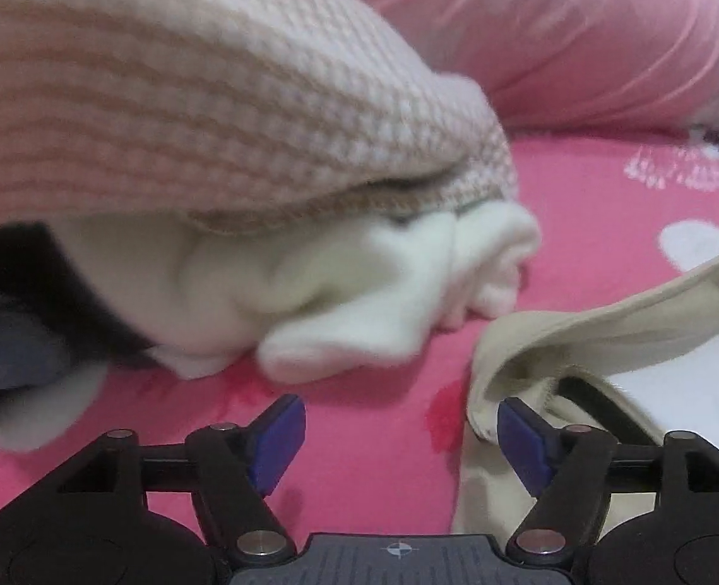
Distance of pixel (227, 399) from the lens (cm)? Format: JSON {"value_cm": 22.6}
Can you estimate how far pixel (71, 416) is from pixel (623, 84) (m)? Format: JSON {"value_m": 0.576}
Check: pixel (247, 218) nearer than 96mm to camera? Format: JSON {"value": false}
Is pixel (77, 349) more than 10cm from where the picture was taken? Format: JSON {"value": true}
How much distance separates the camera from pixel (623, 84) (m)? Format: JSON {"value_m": 0.427}
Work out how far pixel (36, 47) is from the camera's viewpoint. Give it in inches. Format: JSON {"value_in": 3.9}
